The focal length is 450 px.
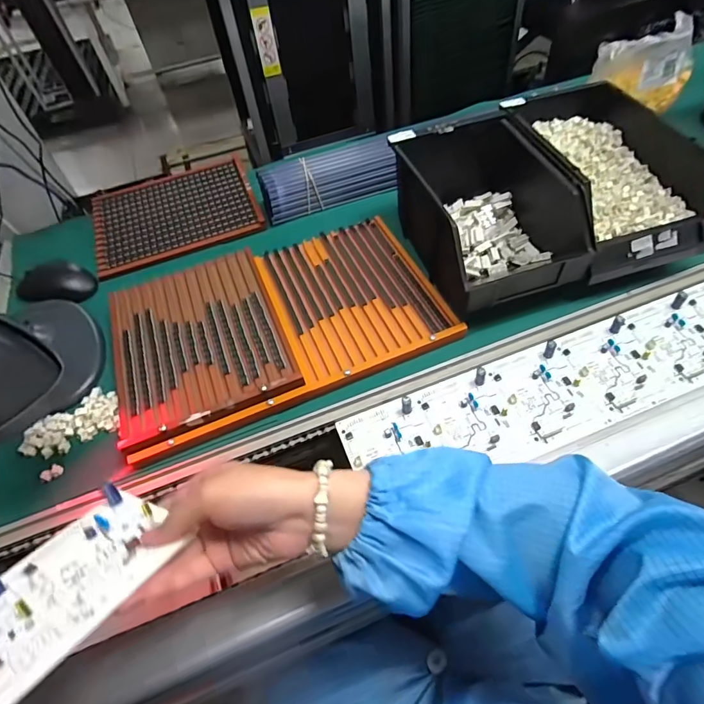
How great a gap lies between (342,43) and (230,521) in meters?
1.122

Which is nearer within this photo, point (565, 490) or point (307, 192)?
point (565, 490)

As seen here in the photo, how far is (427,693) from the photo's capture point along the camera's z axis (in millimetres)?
427

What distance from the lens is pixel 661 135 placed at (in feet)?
1.699

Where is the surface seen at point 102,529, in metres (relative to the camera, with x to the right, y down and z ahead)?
(-0.183, 0.130, 0.336)

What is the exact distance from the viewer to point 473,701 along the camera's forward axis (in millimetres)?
392

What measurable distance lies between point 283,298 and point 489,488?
13.26 inches

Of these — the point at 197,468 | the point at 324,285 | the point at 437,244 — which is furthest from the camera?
the point at 324,285

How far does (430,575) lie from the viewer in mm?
274

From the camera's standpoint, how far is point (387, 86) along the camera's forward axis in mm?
1121

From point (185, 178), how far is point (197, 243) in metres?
0.147

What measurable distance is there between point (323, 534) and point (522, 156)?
1.581ft

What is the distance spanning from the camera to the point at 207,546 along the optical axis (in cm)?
31.9

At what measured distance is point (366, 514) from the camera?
293mm

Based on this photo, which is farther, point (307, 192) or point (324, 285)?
point (307, 192)

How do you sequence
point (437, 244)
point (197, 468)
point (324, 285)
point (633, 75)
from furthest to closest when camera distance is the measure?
1. point (633, 75)
2. point (324, 285)
3. point (437, 244)
4. point (197, 468)

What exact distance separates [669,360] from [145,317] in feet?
1.942

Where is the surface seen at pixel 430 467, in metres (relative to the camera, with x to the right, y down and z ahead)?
(0.055, 0.081, 0.314)

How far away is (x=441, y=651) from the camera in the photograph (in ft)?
1.476

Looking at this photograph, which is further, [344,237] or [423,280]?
[344,237]

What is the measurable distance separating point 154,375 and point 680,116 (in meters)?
0.947

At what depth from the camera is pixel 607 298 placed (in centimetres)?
52.2

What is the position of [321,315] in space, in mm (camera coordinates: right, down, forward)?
(-35, -43, 531)
